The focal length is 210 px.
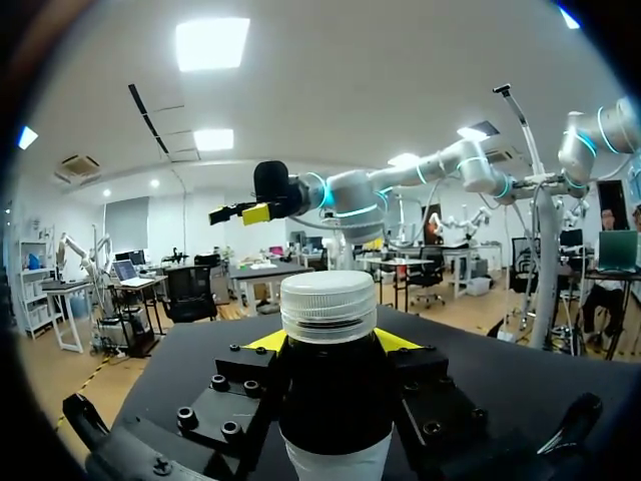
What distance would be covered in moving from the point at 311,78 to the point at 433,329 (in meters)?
2.031

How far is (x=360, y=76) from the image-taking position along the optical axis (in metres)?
1.453

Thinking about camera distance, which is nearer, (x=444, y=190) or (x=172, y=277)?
(x=172, y=277)

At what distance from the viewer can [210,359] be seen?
0.367m

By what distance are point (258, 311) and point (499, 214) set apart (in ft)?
17.801

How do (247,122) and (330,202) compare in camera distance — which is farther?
(247,122)

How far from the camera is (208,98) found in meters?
1.418

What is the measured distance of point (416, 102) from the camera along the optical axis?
5.941 feet

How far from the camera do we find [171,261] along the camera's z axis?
3.225 metres

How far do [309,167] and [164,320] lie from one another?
11.376 feet

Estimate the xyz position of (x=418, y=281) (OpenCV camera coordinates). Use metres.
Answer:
(1.400, 0.518, 3.060)

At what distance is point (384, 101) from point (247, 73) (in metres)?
1.421

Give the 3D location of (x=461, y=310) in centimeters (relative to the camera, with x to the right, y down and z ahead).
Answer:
(199.4, 93.4, 262.7)

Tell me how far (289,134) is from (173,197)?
2988mm

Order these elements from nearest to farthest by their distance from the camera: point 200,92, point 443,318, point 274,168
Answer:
point 274,168, point 200,92, point 443,318

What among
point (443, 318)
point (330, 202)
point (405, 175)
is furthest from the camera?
point (443, 318)

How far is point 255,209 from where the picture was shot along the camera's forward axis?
0.946 feet

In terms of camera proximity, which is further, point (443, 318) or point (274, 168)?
point (443, 318)

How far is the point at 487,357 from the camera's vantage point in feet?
0.897

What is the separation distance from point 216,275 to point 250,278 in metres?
2.195

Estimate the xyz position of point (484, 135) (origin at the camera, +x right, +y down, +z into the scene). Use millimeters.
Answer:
(2351, -1683, 2208)

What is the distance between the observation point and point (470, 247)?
347.6 cm

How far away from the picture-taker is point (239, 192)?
400.9cm
